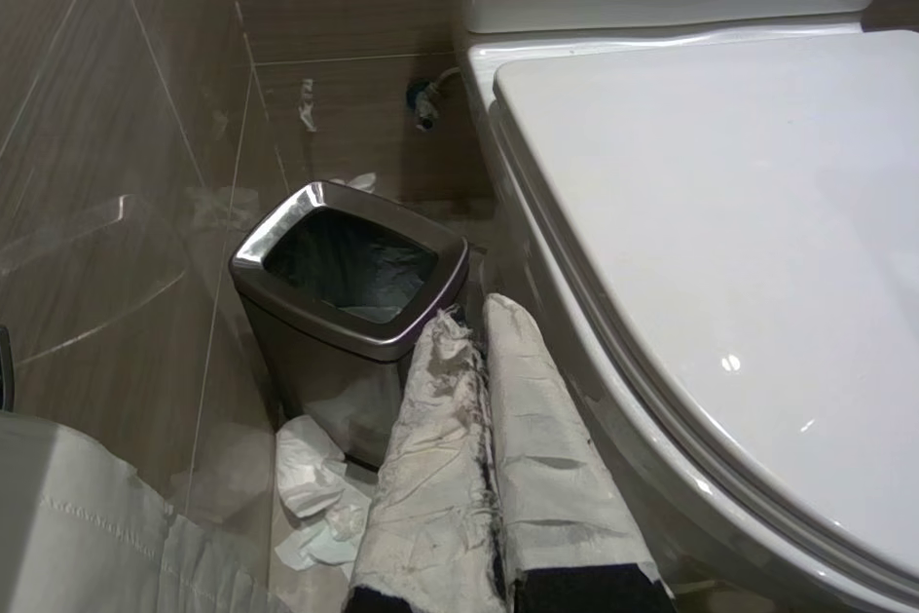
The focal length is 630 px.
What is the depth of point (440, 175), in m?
1.043
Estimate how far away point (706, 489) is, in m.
0.365
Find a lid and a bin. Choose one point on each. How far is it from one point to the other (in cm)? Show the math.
Lid: at (779, 186), depth ~ 44.9 cm
Bin: at (347, 266), depth ~ 72.9 cm
Offset across the image ~ 34.1 cm
Depth offset = 72.9 - 44.9 = 28.0 cm
Distance = sqrt(offset across the image**2 + depth offset**2) = sqrt(34.1**2 + 28.0**2) = 44.1 cm
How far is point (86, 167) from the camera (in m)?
0.364
